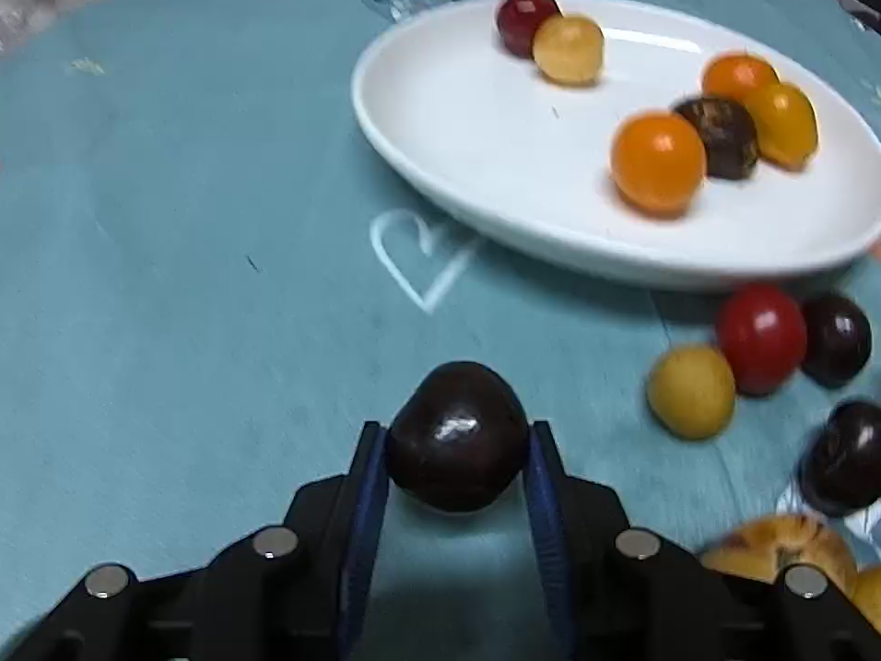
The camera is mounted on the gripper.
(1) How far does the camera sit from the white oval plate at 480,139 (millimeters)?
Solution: About 249 millimeters.
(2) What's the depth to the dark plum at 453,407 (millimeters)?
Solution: It's about 110 millimeters away.
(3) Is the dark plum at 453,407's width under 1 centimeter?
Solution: no
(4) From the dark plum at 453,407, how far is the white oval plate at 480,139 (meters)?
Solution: It's about 0.167 meters.
